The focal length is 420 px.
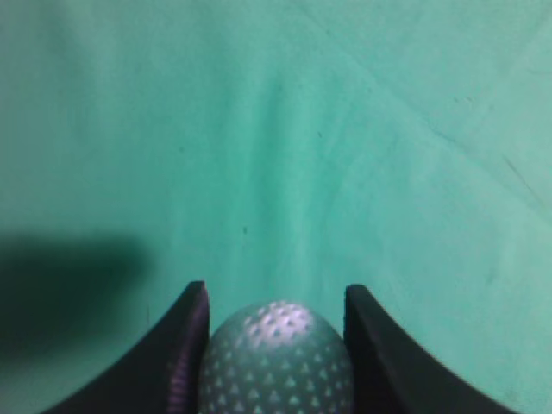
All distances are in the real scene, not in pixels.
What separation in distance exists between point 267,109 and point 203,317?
0.146 metres

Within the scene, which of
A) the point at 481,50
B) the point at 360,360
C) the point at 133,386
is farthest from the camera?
the point at 481,50

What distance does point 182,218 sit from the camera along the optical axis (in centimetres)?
23.1

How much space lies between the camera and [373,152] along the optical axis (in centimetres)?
22.5

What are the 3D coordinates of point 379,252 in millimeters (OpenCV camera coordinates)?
(54, 33, 228)

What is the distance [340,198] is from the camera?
227mm

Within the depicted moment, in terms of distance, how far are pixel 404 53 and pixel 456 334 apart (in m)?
0.152

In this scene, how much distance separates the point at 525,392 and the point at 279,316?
20.1 cm

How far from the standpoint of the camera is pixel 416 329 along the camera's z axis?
0.229m

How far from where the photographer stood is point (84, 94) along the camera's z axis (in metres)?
0.231

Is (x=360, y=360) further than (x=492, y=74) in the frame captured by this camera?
No

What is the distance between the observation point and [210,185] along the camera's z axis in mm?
230

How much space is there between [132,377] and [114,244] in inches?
6.84

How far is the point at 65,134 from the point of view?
0.232 metres

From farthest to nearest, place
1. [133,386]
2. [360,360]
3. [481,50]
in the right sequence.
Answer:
[481,50] > [360,360] > [133,386]

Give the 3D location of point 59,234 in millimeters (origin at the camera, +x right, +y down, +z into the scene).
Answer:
(-120, 23, 235)

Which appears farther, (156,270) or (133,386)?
(156,270)

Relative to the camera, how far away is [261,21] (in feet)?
0.736

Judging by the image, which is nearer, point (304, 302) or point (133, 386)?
point (133, 386)

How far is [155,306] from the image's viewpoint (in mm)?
235

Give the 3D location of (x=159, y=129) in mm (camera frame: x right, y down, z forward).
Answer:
(-64, -34, 230)

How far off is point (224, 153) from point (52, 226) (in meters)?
0.104

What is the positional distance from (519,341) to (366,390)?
0.178 m
